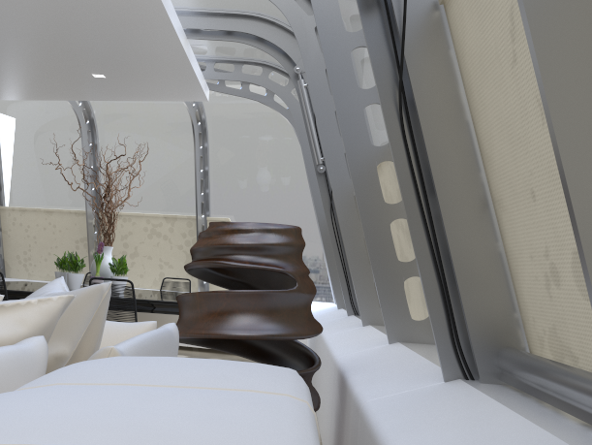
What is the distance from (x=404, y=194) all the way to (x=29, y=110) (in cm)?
950

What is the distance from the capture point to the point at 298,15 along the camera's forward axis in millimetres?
5935

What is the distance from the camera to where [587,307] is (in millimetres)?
2015

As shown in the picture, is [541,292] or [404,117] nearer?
[541,292]

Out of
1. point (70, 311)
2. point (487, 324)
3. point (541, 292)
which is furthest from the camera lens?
point (487, 324)

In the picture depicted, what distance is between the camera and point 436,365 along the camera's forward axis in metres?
3.14

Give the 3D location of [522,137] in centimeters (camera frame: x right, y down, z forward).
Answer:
(57, -21, 220)

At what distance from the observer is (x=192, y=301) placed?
347cm

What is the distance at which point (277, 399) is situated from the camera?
1171 mm

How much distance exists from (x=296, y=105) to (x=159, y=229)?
3.16 m

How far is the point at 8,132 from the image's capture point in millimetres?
11585

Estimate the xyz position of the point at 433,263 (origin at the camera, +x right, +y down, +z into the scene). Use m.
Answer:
(0.44, 0.13, 2.76)

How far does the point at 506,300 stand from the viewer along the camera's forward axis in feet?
8.75

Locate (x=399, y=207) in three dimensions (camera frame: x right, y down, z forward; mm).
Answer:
(514, -72, 4313)

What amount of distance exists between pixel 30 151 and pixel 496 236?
32.5ft

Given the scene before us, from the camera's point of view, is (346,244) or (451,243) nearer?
(451,243)

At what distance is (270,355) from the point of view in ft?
12.9

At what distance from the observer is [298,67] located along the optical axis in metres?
7.36

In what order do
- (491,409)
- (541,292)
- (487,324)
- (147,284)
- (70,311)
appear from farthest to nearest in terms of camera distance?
(147,284) → (487,324) → (541,292) → (491,409) → (70,311)

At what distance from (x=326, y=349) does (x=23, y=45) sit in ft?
13.6

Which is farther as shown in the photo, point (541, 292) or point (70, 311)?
point (541, 292)

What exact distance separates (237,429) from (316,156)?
6452mm

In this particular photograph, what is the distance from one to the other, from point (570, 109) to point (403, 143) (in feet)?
5.10
